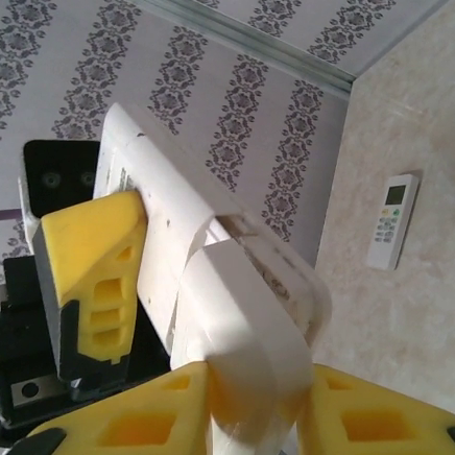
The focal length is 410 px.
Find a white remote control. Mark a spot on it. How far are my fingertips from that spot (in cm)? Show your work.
Where the fingertips would meet: at (257, 384), depth ≈ 9.3 cm
White remote control: at (402, 186), depth ≈ 54.9 cm
Forward = object depth - fingertip depth = 54.9 - 9.3 = 45.6 cm
Right of the fingertips ≈ 19.7 cm
Down from the fingertips ≈ -9.4 cm
Straight-line distance = √(forward² + right² + down²) = √(45.6² + 19.7² + (-9.4)²) = 50.6 cm
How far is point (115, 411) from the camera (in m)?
0.070
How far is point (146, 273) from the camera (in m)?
0.133
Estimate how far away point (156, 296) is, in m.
0.127
